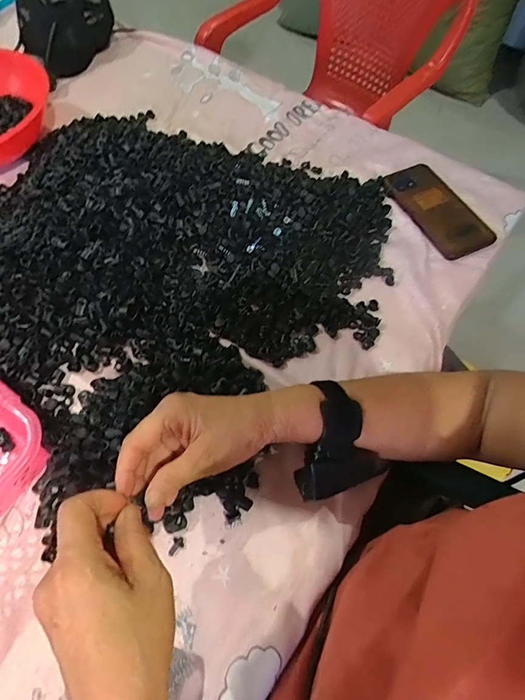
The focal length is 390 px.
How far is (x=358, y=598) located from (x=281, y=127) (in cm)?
64.1

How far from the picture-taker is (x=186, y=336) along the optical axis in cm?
43.8

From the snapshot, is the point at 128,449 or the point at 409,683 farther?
the point at 128,449

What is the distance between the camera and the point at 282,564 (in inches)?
14.10

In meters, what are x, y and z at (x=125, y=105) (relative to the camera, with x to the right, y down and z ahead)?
(-0.238, -0.424, 0.682)

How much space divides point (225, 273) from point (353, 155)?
310mm

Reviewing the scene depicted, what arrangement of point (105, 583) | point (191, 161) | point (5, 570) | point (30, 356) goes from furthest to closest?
point (191, 161) > point (30, 356) > point (5, 570) > point (105, 583)

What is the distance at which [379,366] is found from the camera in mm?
440

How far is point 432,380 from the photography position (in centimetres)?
36.8

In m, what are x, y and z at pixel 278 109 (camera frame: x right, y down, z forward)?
(0.027, -0.400, 0.652)

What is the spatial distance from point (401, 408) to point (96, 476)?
28.8cm

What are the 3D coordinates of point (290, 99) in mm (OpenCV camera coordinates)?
(48, -422, 662)

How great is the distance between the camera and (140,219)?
19.22 inches

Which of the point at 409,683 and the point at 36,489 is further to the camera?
the point at 36,489

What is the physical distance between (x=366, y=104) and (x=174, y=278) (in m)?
0.755

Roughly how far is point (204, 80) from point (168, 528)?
0.734 meters

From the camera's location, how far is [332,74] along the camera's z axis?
95.9 cm

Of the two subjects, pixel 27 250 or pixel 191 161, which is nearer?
pixel 27 250

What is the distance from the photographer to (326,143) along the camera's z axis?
0.616m

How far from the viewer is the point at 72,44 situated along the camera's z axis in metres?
0.730

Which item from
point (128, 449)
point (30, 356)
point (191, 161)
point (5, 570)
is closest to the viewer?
point (128, 449)

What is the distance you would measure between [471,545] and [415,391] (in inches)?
4.97

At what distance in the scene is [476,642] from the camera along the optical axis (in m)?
0.215
